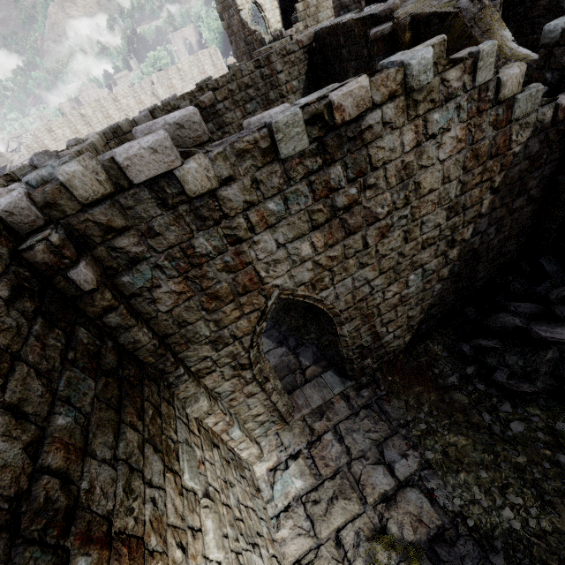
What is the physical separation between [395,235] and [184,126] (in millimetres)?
3832

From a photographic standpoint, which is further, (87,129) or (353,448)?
(87,129)

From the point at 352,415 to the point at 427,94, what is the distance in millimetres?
6694

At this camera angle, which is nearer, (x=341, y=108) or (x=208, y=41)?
(x=341, y=108)

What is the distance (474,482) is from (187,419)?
5.57 metres

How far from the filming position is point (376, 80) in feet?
11.8

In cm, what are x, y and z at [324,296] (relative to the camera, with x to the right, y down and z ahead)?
(79, 26, 532)

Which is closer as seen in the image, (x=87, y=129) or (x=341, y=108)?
(x=341, y=108)

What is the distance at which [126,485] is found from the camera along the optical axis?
8.87 ft

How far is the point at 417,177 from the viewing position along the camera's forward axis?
182 inches

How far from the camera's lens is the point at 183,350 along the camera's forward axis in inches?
182

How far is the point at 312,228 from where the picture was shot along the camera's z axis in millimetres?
4383

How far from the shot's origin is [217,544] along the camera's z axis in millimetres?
3576

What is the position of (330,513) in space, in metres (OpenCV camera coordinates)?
(0.99, 4.74, 5.80)

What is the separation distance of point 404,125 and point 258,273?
305cm

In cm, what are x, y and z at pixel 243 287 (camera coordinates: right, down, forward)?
(-62, 8, 444)

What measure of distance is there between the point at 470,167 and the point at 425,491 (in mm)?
6210

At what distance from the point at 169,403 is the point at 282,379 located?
4.48 m

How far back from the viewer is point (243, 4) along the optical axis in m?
18.2

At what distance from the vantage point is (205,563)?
3291 mm

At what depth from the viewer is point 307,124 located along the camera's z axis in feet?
11.7

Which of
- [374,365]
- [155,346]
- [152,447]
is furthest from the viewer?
[374,365]

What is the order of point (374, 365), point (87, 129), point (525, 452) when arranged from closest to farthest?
1. point (525, 452)
2. point (374, 365)
3. point (87, 129)
